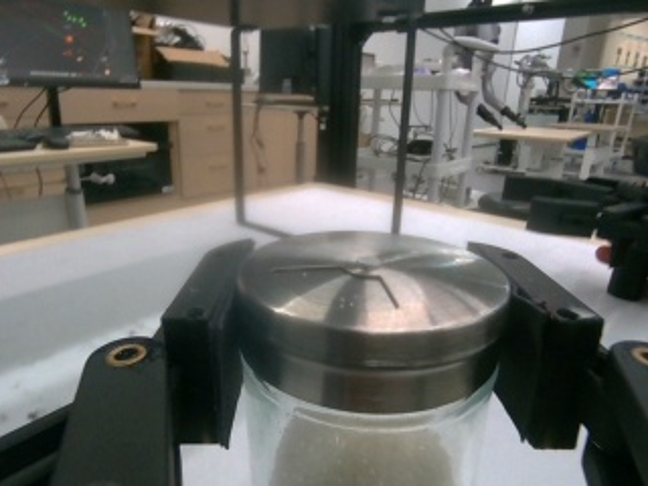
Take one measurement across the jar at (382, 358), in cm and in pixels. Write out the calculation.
Actual size ≈ 4.4 cm
Endpoints: (241, 358), (497, 358)
Size in pixels = 497 - 241 = 256 px
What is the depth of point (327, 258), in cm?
8.8
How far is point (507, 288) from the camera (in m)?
0.080
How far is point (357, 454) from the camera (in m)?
0.071
